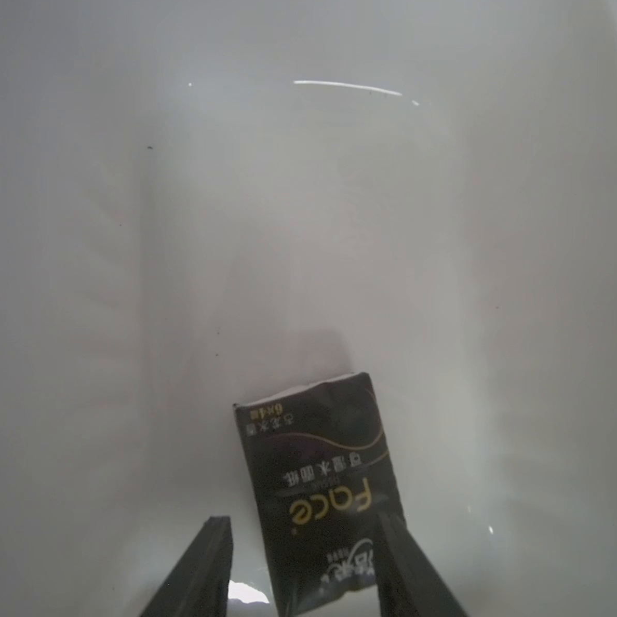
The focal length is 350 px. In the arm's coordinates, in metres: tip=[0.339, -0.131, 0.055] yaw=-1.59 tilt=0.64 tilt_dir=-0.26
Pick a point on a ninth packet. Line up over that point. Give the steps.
Ninth packet: pixel (325, 480)
Going straight down, the gripper lands at: (260, 483)
Offset right in the picture ~ 0.023 m
Offset up in the picture ~ 0.000 m
Picture right, in the arm's axes = (cos(yaw), sin(yaw)) = (cos(-1.59), sin(-1.59)) = (-0.019, -1.000)
Picture up, in the arm's axes = (-sin(yaw), cos(yaw)) = (1.000, -0.019)
Move = offset right * picture right + offset up * picture up = 0.023 * (-0.019, -1.000) + 0.000 * (1.000, -0.019) = (0.000, -0.023) m
Goal = tip + move = (0.339, -0.131) + (0.000, -0.023) = (0.339, -0.154) m
Length of the move = sqrt(0.000**2 + (-0.023)**2) = 0.023 m
Lined up before the move (within 0.02 m)? 0.023 >= 0.02, so no
